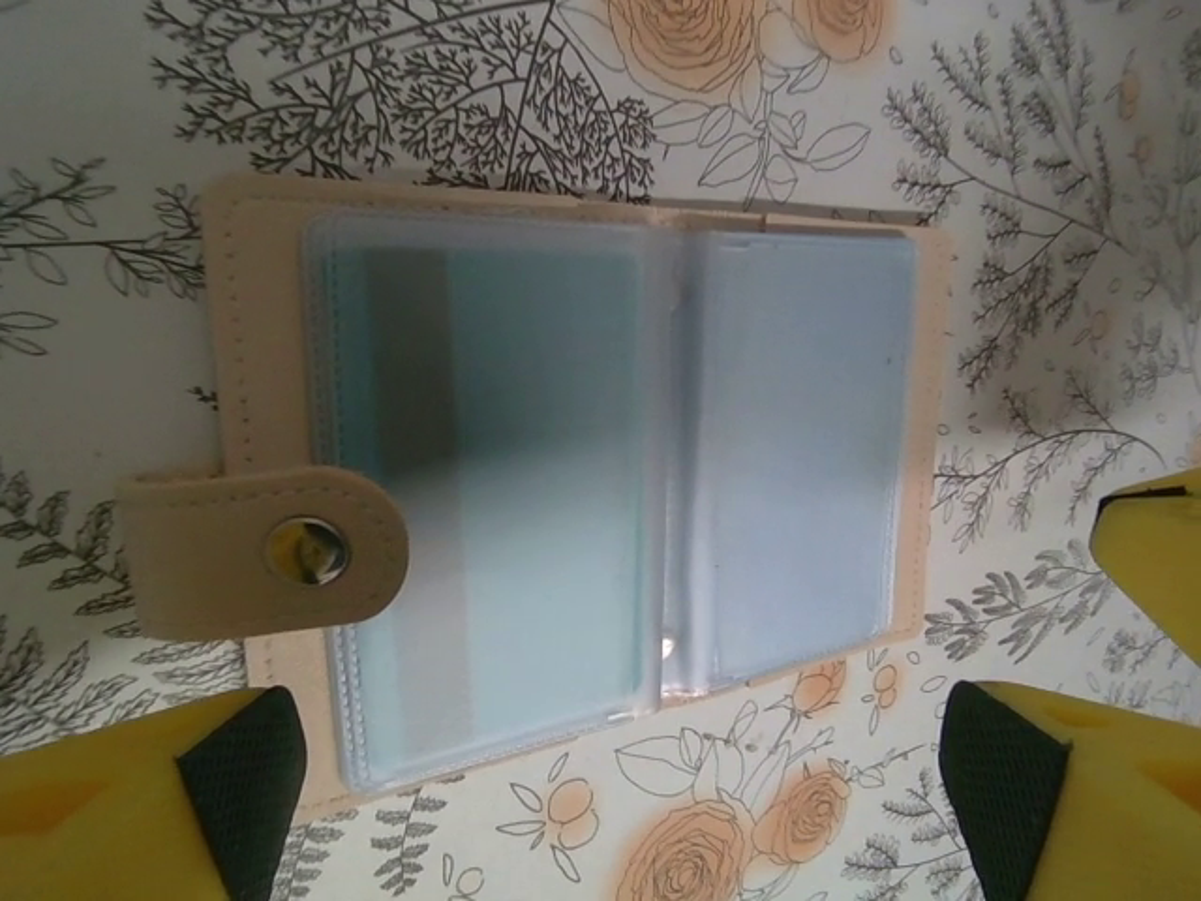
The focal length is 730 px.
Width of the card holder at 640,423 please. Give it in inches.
Close to 4.1 inches.
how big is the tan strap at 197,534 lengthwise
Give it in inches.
It's 1.4 inches long.
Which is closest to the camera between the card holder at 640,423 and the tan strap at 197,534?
The tan strap is closest.
